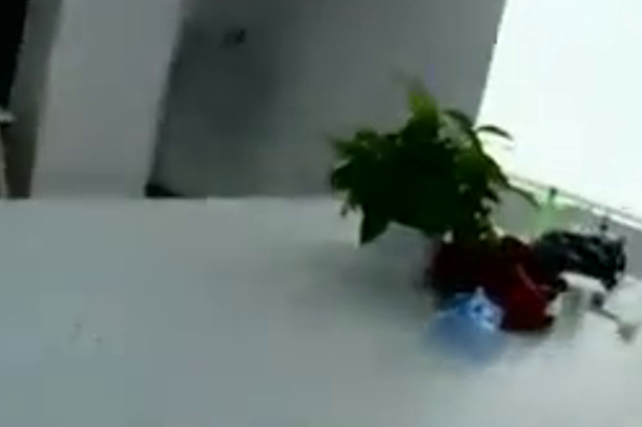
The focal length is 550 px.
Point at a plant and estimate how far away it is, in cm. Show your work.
Position in the image: (425, 177)
Edges: (393, 132), (472, 241)
Apparent size = √((472 − 393)² + (241 − 132)²) = 135 px
Real size ≈ 25.7 cm
Depth = focal length × real size ÷ apparent size = 550 × 25.7 ÷ 135 = 104.7 cm
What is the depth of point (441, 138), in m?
1.02
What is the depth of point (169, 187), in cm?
359.3
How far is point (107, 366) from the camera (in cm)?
55.3
